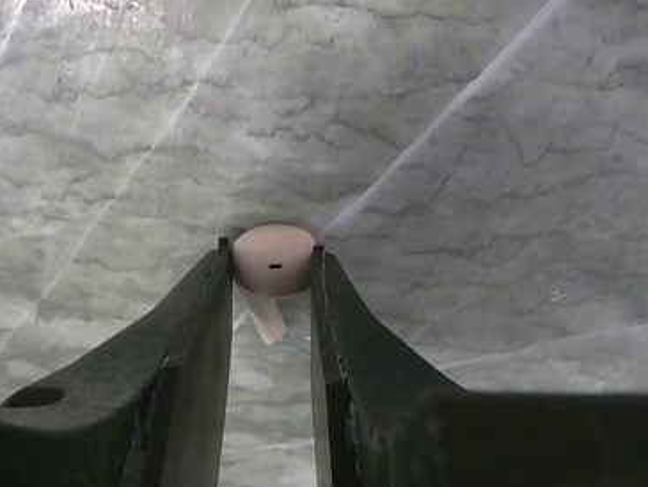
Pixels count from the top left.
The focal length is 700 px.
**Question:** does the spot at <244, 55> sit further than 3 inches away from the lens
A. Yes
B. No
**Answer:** A

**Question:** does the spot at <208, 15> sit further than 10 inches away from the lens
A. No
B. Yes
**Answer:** A

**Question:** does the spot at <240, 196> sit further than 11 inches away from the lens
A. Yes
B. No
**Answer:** B

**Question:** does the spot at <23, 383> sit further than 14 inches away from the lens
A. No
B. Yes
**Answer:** A

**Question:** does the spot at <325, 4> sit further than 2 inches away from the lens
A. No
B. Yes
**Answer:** B

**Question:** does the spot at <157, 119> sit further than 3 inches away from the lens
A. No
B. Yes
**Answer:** B

